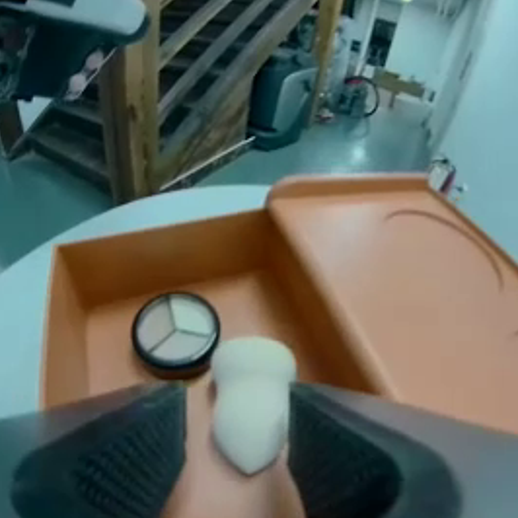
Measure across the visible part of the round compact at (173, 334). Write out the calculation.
Physical size ≈ 4.7 cm
Endpoints: (133, 334), (219, 334)
Size in the image = 219 - 133 = 86 px
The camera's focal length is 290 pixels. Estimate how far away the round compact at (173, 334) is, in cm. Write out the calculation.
Depth = focal length * physical size / size in the image = 290 * 4.7 / 86 = 15.8 cm
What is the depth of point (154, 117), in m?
1.028
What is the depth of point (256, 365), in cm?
12.6
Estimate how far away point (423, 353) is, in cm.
10.5
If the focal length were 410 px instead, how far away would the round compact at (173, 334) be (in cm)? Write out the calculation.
Depth = focal length * physical size / size in the image = 410 * 4.7 / 86 = 22.4 cm
